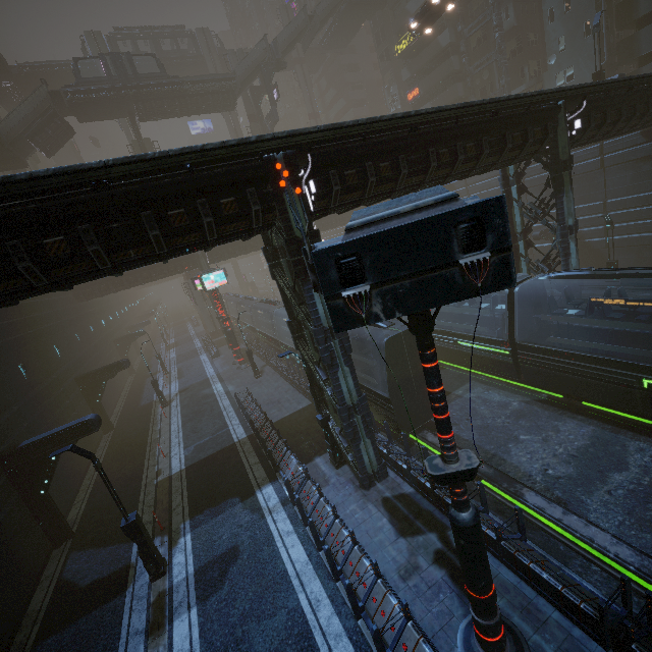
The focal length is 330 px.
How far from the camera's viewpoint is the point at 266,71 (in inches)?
1590

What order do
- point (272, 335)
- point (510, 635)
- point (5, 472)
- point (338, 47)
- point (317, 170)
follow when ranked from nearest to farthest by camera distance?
1. point (510, 635)
2. point (317, 170)
3. point (5, 472)
4. point (272, 335)
5. point (338, 47)

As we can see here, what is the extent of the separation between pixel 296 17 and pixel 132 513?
55.5 m

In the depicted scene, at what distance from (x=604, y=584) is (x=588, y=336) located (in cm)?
1033

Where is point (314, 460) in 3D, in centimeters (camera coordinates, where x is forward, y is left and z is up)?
(1500, 54, -621)

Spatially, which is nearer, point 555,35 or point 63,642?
point 63,642

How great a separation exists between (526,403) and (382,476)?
345 inches

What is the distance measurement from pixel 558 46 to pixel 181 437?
50625 mm

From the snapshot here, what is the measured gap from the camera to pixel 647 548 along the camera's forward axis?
9039 millimetres

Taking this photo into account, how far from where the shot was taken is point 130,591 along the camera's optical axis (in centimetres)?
1122

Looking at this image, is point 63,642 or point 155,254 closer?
point 155,254

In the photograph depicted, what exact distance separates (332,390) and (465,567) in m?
6.68

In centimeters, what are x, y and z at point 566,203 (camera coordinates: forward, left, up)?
(1583, -1170, 596)

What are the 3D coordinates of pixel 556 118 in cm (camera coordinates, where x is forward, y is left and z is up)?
(1453, -1029, 924)

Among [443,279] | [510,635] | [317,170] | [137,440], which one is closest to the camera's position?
[443,279]

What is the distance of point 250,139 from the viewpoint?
25.5ft

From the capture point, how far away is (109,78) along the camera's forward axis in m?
34.1

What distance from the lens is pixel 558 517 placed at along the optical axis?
981 cm

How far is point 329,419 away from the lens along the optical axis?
1359cm

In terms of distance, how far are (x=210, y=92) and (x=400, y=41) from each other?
27.9 metres

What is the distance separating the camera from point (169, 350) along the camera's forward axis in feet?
161

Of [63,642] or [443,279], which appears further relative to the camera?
[63,642]

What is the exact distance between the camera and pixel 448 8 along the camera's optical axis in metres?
27.0
